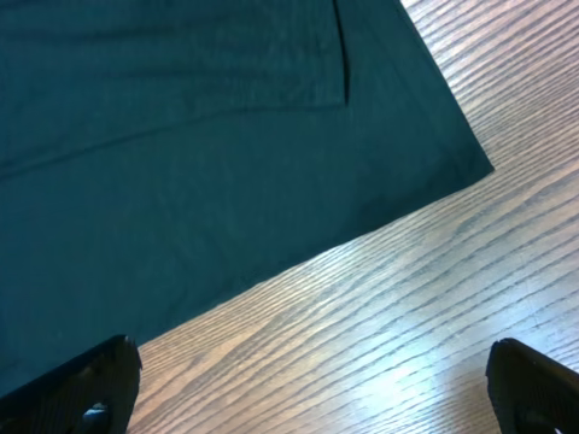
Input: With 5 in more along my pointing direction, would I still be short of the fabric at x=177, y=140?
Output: Yes.
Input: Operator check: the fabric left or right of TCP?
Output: left
